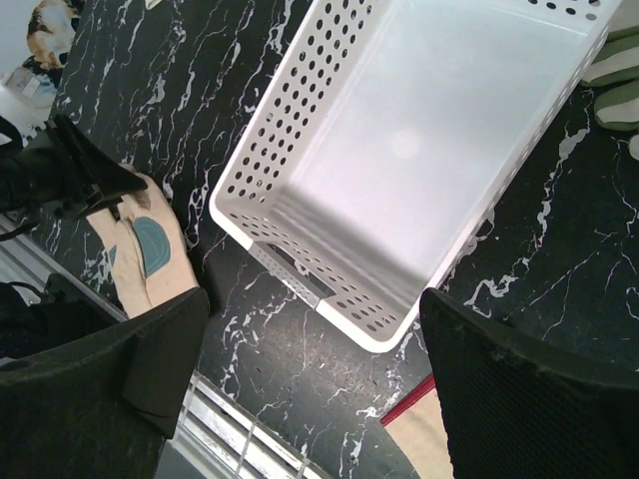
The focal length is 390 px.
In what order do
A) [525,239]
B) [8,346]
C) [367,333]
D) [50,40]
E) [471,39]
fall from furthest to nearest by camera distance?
[50,40] → [8,346] → [471,39] → [525,239] → [367,333]

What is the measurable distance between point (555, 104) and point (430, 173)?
12.2 centimetres

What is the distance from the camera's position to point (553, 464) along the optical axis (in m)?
0.067

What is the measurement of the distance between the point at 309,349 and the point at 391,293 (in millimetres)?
104

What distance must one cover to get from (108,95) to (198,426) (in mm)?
478

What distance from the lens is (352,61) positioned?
1.262 feet

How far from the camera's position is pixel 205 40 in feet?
1.609

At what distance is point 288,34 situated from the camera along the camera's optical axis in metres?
0.434

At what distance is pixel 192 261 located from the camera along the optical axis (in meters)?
0.471

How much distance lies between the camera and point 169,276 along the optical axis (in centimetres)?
46.8

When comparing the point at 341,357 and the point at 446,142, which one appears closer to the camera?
the point at 446,142

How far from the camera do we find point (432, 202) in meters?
0.346

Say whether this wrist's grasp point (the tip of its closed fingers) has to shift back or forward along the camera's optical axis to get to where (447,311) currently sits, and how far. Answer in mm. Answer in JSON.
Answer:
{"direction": "back", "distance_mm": 31}

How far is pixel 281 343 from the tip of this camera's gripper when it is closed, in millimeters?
275

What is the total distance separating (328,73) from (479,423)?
13.62 inches

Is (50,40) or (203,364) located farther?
(50,40)

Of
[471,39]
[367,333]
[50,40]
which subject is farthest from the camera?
[50,40]

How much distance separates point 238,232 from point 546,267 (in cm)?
25.3

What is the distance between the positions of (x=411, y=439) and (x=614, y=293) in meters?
0.197

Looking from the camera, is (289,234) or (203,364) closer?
(289,234)

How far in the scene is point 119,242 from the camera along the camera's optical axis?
1.656ft

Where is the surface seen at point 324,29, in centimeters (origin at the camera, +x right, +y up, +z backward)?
(0.4, 18.6, -33.7)

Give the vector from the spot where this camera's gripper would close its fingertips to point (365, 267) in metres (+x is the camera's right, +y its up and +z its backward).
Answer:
(0.046, -0.003, -0.222)

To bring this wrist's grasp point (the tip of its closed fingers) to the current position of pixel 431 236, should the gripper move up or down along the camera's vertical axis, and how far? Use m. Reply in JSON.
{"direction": "up", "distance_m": 0.026}

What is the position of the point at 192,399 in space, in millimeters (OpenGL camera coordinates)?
(-150, -183, -456)

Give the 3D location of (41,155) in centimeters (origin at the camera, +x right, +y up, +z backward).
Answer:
(-28.7, 9.1, -39.8)

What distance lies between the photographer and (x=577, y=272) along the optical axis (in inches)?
11.68
